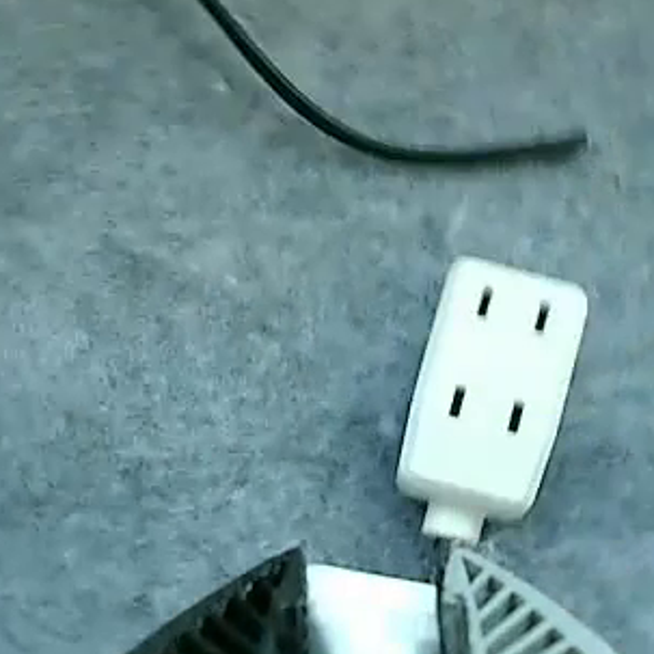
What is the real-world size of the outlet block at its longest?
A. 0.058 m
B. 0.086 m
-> A
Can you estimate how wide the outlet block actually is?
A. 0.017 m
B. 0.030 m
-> B
